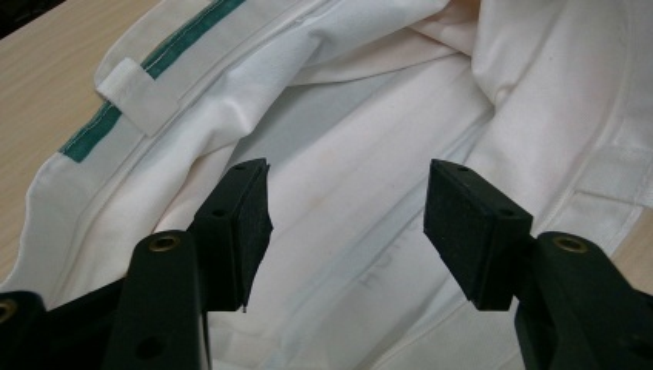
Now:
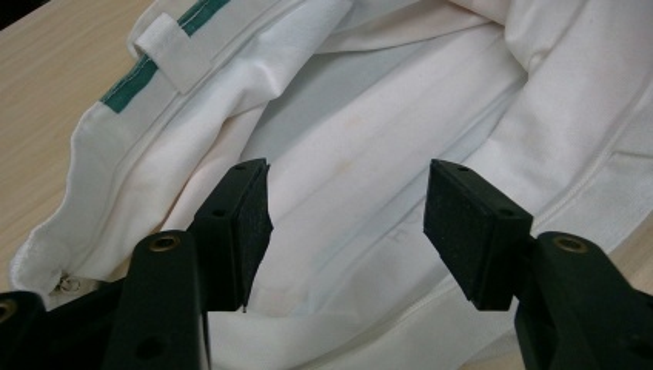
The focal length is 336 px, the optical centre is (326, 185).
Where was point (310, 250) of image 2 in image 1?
[284, 290]
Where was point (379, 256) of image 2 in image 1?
[350, 303]
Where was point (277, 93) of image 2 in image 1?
[248, 130]
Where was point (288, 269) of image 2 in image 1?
[262, 311]
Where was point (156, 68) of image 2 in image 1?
[119, 114]
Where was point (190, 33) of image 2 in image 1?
[155, 75]
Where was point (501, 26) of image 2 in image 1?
[468, 58]
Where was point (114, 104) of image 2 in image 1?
[75, 153]
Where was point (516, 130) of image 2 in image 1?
[485, 165]
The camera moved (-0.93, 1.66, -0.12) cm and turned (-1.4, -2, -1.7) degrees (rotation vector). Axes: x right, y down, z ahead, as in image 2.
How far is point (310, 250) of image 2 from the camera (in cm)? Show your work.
Same point in image 1: (284, 290)
Lens distortion: small
With the camera's turn undone = (284, 290) rotated by (1.4, 2, 1.7) degrees = (293, 280)
Shift in y = 280 - 250 = 30 px
Pixels from centre = 280 - 185 = 95 px
Depth = (focal length × move down - pixels from centre × move ahead) / shift = (336 × 1.66 - 95 × (-0.12)) / 30 = (557.76 - (-11.4)) / 30 = 569.16 / 30 = 19.0 cm
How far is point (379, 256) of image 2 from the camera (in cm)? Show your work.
Same point in image 1: (350, 303)
Lens distortion: small
With the camera's turn undone = (350, 303) rotated by (1.4, 2, 1.7) degrees = (358, 295)
Shift in y = 295 - 256 = 39 px
Pixels from centre = 295 - 185 = 110 px
Depth = (focal length × move down - pixels from centre × move ahead) / shift = (336 × 1.66 - 110 × (-0.12)) / 39 = (557.76 - (-13.2)) / 39 = 570.96 / 39 = 14.6 cm
